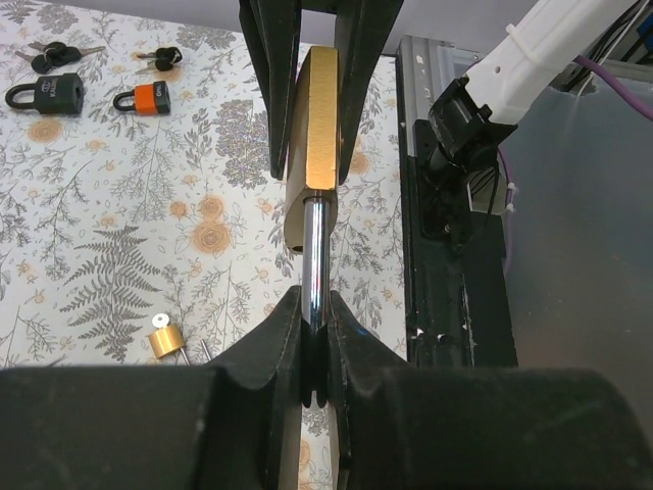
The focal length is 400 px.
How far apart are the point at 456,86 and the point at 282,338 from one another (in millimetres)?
418

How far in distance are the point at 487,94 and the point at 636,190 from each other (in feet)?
1.229

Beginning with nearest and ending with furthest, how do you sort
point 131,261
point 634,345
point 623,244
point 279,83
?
point 279,83
point 131,261
point 634,345
point 623,244

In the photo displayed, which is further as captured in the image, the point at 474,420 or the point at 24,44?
the point at 24,44

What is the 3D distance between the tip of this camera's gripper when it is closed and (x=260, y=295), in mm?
309

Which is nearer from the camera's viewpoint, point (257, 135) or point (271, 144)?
point (271, 144)

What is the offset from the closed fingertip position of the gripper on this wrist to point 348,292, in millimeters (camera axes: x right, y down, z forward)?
(36, 33, 316)

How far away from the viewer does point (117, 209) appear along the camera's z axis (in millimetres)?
472

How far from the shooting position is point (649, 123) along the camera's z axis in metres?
0.678

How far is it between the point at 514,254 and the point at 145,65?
0.582 m

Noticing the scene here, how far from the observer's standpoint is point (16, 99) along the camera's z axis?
519mm

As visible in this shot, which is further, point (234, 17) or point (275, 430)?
point (234, 17)

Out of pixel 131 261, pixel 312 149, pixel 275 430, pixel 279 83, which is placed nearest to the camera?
pixel 275 430

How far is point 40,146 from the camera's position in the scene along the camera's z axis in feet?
1.624

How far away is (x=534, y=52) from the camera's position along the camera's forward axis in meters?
0.360

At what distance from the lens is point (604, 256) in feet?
1.779

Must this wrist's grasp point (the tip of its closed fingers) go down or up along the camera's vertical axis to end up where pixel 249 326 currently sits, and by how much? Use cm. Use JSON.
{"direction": "down", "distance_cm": 6.6}

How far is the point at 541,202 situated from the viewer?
568 mm

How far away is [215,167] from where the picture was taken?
51.6cm

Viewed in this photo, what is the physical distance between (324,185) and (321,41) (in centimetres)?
63.4

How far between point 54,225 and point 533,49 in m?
0.529

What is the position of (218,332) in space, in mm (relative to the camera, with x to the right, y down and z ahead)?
(-106, 89, 426)

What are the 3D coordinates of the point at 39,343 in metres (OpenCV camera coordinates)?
(-0.280, 0.095, 0.396)

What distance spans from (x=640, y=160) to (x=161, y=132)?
73.3cm

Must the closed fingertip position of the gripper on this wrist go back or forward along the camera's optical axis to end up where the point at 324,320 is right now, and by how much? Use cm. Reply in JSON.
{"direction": "back", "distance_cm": 3.7}

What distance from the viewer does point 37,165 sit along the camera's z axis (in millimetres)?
483

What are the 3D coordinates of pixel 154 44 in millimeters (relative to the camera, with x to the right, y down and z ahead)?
(-248, -309, 599)
